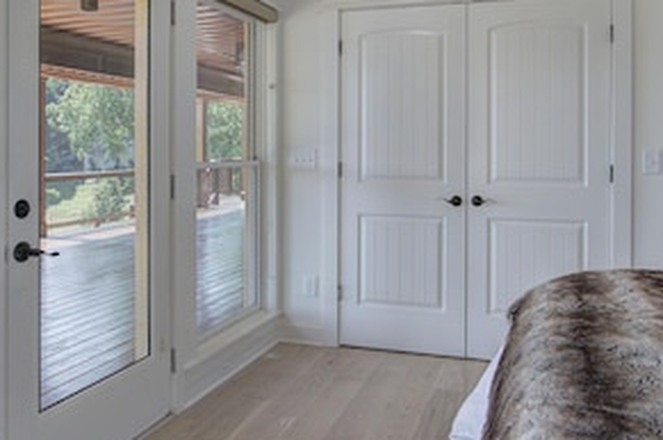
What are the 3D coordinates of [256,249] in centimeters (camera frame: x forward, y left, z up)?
(386, 47, -16)

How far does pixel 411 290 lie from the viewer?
372 centimetres

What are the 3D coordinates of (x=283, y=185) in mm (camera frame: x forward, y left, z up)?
(3882, 306, 240)

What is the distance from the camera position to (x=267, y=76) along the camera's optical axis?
148 inches

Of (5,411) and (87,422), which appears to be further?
(87,422)

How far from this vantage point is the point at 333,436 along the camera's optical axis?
8.89 ft

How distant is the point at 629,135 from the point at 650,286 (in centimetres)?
168

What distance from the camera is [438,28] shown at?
3459 millimetres

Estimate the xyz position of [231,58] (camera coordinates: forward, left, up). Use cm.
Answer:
(343, 58, 95)

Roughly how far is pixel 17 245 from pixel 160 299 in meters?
0.86

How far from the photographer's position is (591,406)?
1.04 m

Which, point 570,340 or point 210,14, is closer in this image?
point 570,340

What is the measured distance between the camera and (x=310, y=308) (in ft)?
12.8

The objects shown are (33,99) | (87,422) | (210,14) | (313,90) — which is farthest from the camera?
(313,90)

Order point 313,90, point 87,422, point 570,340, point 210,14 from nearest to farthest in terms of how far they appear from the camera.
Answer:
point 570,340
point 87,422
point 210,14
point 313,90

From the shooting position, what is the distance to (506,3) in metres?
3.33

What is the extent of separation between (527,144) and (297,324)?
5.86ft

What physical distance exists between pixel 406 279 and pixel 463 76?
1252 millimetres

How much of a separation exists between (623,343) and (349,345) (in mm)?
2647

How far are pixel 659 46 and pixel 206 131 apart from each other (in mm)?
2443

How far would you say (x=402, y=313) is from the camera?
12.3 feet

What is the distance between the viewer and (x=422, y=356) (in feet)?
12.2
